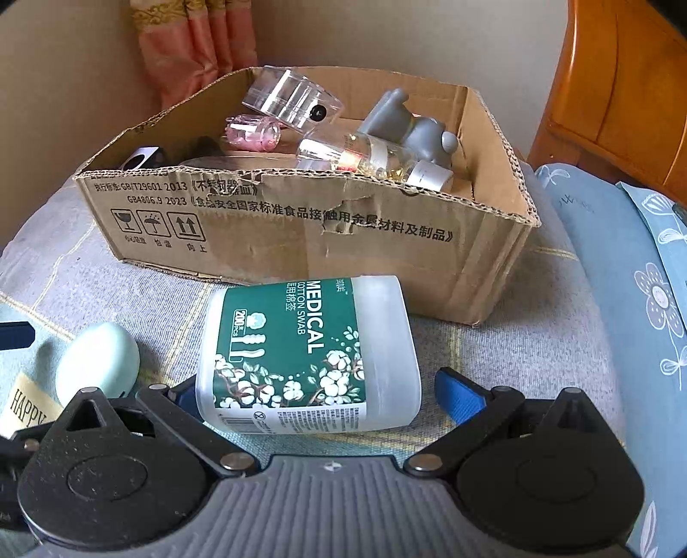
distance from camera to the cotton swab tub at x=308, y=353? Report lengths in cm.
Around 10.4 centimetres.
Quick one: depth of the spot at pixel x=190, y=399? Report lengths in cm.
Around 9.5 centimetres.
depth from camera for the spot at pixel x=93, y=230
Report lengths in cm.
Around 22.0 centimetres.
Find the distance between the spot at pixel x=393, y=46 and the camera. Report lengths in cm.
Around 61.4 centimetres.
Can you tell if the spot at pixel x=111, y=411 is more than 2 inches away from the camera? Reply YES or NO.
YES.
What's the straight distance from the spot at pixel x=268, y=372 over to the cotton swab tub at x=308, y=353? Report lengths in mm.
Around 15 millimetres.
